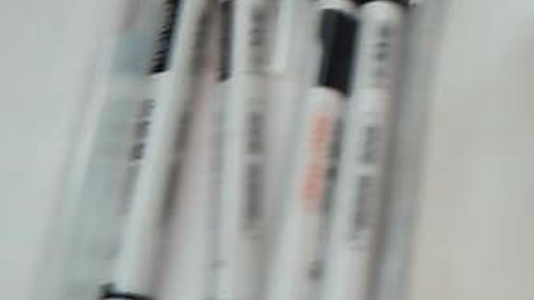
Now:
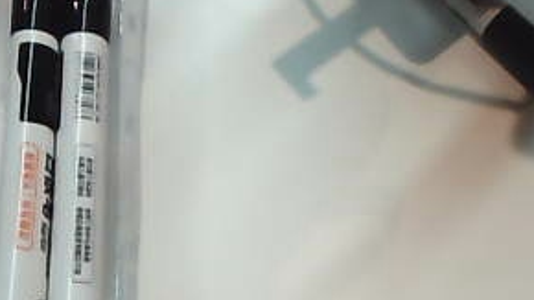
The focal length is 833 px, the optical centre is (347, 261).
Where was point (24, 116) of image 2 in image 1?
[319, 81]
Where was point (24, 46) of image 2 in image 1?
[326, 12]
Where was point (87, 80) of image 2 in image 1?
[382, 48]
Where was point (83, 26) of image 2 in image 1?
out of view
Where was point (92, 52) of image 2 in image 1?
[390, 21]
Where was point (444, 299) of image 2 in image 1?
out of view
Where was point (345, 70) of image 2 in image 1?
out of view
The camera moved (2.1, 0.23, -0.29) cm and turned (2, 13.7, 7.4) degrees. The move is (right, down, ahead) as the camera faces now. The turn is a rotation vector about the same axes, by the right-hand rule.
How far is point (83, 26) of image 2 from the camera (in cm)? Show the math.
Match in image 1: out of view, so can't triangulate
Depth by eye ~ 26.5 cm
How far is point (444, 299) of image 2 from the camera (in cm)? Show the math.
Match in image 1: out of view, so can't triangulate
Depth by eye ~ 27.2 cm
